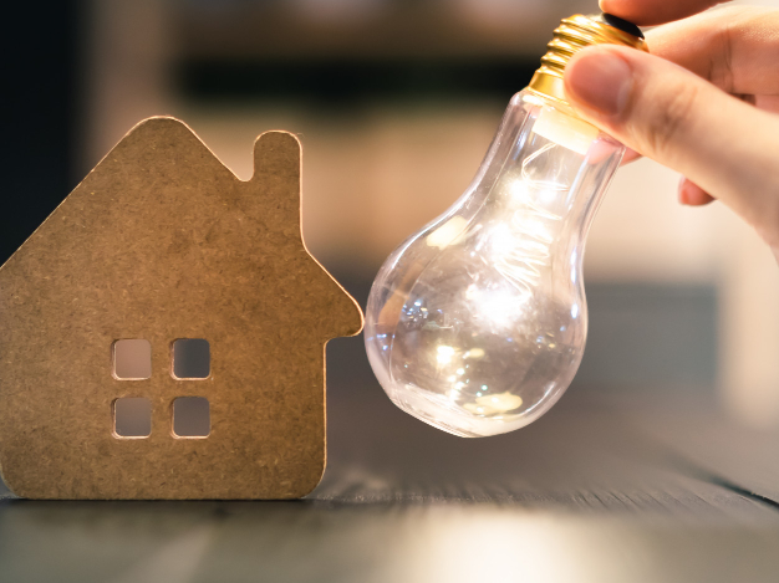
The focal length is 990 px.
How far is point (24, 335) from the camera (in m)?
0.25
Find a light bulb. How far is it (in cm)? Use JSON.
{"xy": [502, 264], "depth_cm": 24.0}
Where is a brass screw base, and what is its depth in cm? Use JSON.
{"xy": [571, 44], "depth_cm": 23.3}
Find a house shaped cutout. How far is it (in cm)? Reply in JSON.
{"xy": [159, 296], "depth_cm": 25.3}
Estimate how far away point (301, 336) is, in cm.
25.0
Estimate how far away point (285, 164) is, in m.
0.25
